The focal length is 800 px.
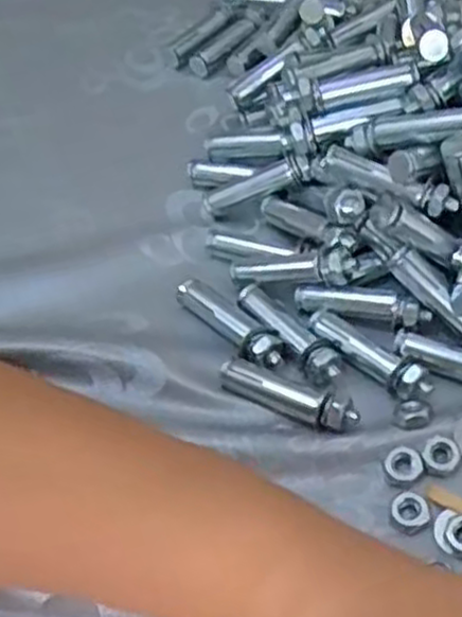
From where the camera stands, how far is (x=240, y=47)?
426 mm

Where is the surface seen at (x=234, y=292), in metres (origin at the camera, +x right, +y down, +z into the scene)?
(0.002, -0.006, 0.328)

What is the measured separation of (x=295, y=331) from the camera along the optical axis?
1.052 ft

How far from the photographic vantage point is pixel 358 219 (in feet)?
1.048

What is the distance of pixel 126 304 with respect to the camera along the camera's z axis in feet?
1.106

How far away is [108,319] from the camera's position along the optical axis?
1.090 feet

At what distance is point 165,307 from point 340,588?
17.7cm

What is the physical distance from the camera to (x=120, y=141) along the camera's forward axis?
1.340 feet

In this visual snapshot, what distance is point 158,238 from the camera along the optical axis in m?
0.362

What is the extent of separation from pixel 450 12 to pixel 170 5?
0.631 feet

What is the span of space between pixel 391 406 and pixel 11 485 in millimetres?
136

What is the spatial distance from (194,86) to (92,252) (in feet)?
0.393

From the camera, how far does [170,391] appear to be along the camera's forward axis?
1.013 feet

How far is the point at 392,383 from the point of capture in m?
0.293

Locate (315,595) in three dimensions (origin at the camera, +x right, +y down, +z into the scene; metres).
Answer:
(0.019, 0.065, 0.178)

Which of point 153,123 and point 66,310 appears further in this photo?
point 153,123

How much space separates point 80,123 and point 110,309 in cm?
12.9

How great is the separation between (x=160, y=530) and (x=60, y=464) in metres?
0.038

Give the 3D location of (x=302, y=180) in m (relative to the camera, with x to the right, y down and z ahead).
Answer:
(0.032, -0.055, 0.351)

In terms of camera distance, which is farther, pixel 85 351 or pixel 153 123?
pixel 153 123
